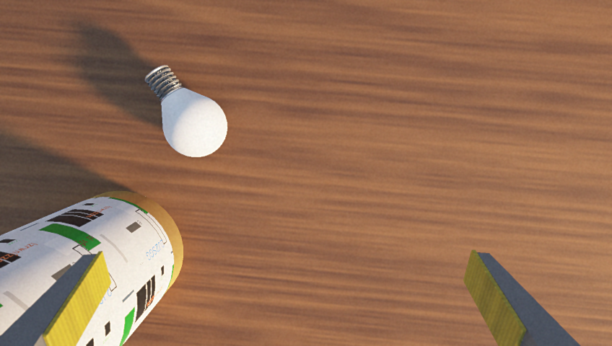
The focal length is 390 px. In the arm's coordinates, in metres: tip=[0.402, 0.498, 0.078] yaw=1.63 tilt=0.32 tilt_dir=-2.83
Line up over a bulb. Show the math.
Bulb: pixel (187, 115)
Where the gripper would land: (305, 190)
Error right in the picture ≈ -0.055 m
Error up in the picture ≈ 0.042 m
Picture right, in the arm's axes = (cos(yaw), sin(yaw)) = (cos(1.63), sin(1.63)) = (-0.059, 0.998)
Picture up, in the arm's axes = (-sin(yaw), cos(yaw)) = (-0.998, -0.059)
Move = error right * picture right + error up * picture up = -0.055 * (-0.059, 0.998) + 0.042 * (-0.998, -0.059) = (-0.039, -0.057) m
Goal = tip + move = (0.402, 0.498) + (-0.039, -0.057) = (0.363, 0.441) m
Length of the move = sqrt((-0.039)^2 + (-0.057)^2) = 0.069 m
Lined up before moving (within 0.02 m)? 0.069 >= 0.02, so no
